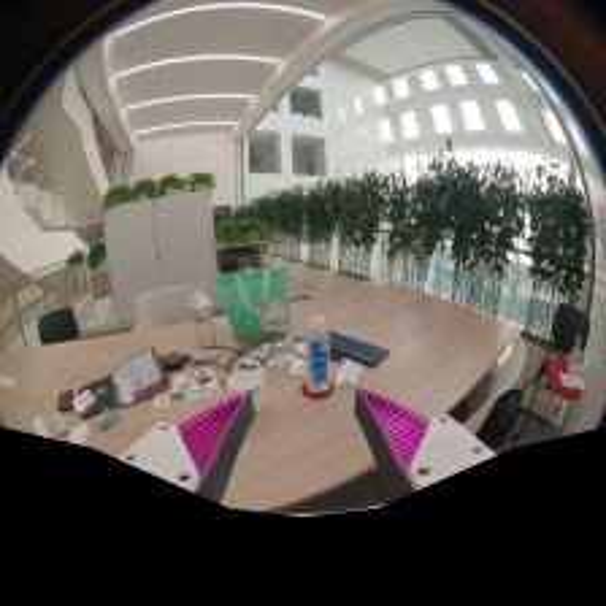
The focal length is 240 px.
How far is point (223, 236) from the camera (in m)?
2.835
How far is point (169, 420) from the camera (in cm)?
47.1
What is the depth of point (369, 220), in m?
3.029
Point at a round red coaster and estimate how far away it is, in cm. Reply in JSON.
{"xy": [307, 393], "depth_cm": 58.8}
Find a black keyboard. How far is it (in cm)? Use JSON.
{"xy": [366, 355], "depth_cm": 75.0}
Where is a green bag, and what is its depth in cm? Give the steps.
Location: (255, 304)
Edges: (226, 308), (288, 299)
Size in pixels = √((288 − 226)² + (308 − 299)²) = 63 px
True size ≈ 23.8 cm
Distance from the camera = focal length × true size / size in pixels = 240 × 23.8 / 63 = 90.7 cm
